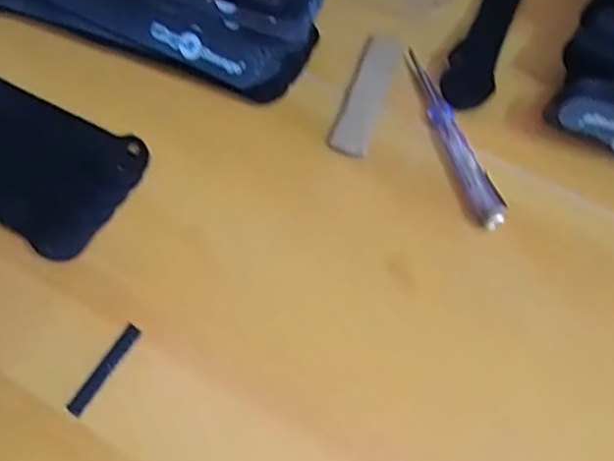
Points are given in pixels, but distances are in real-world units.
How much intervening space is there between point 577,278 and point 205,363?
8.27 inches

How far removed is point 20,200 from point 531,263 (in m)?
0.281

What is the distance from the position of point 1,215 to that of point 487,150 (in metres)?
0.268

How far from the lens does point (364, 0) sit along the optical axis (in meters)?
0.386

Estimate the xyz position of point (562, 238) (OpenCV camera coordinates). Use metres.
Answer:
(0.141, 0.004, 0.343)

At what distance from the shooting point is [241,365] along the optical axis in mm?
362

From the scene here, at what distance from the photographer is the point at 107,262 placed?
32.5 centimetres

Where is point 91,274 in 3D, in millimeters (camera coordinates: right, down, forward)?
(-111, 23, 322)

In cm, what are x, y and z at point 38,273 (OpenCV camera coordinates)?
(-13.5, 2.2, 31.6)

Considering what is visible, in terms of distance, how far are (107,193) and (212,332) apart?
0.097 m

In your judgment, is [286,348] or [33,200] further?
[286,348]

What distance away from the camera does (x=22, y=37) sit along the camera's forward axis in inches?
15.95

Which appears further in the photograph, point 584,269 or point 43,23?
point 43,23

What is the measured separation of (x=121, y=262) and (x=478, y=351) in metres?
0.203

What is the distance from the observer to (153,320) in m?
0.339

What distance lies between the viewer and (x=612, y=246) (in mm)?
332

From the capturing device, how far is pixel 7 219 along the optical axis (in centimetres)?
32.9

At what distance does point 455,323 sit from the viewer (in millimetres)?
360

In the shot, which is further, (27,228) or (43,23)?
(43,23)

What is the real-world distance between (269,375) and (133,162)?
0.144 meters

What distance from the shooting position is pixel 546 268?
34.5 cm
